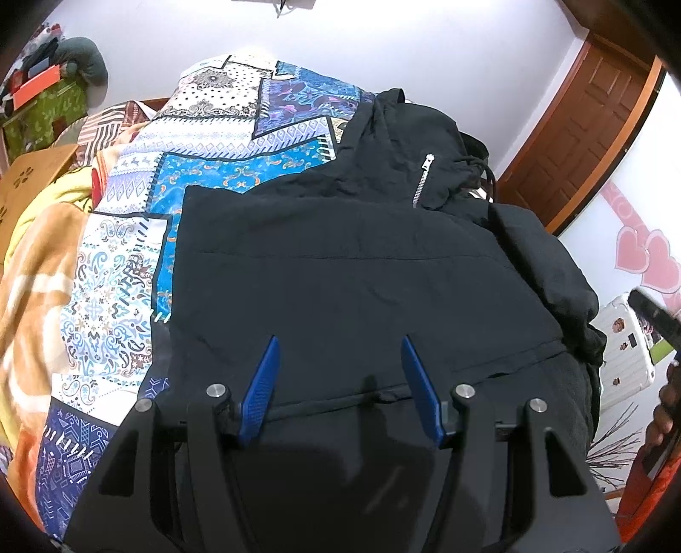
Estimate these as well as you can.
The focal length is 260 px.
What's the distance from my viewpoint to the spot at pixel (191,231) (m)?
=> 0.218 metres
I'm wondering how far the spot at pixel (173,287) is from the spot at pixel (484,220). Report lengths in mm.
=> 357 millimetres
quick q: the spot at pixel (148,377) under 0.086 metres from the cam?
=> No
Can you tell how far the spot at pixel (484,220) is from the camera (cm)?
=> 29.8 centimetres
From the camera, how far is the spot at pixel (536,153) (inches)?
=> 58.9 inches
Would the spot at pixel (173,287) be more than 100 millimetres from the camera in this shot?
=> Yes
